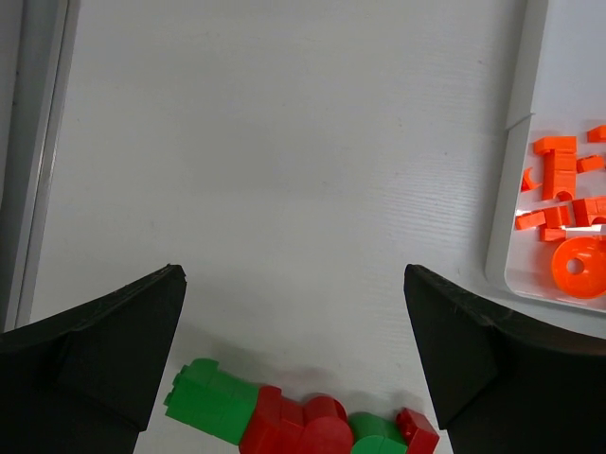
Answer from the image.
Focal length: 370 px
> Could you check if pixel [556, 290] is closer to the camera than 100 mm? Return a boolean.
False
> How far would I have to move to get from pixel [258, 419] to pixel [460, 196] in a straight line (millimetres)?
232 mm.
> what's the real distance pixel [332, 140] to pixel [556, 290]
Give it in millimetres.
216 mm.
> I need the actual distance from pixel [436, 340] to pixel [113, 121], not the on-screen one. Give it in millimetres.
336 mm.
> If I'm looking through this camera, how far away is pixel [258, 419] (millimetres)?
257 mm.
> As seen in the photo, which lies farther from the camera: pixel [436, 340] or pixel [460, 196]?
Pixel [460, 196].
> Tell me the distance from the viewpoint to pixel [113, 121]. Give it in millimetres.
334 mm.
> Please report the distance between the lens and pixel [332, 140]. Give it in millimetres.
316 mm.
